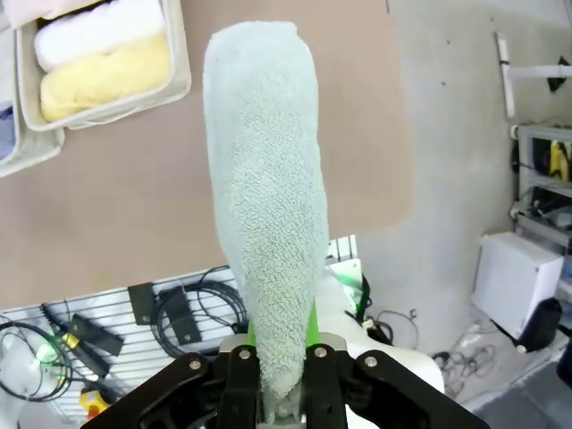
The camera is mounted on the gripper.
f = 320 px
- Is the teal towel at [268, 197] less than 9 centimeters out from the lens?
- no
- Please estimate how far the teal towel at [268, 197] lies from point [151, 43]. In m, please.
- approximately 0.352 meters
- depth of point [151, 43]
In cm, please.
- approximately 35.2 centimeters
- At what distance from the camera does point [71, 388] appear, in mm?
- approximately 720 millimeters
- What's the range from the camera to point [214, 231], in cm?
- approximately 52.7 centimeters
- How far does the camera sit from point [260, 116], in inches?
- approximately 5.6 inches
